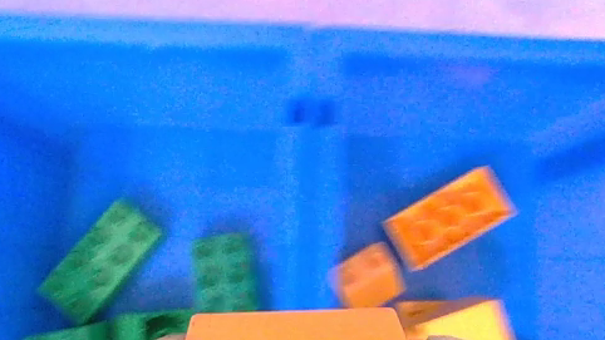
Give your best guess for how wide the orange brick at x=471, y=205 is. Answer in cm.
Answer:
3.3 cm
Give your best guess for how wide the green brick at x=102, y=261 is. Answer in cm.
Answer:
3.4 cm
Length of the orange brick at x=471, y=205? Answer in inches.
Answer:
2.6 in
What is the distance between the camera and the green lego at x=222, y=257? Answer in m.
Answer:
0.269 m
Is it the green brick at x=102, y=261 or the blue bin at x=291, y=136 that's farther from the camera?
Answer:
The green brick
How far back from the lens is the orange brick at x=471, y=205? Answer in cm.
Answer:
27.3 cm
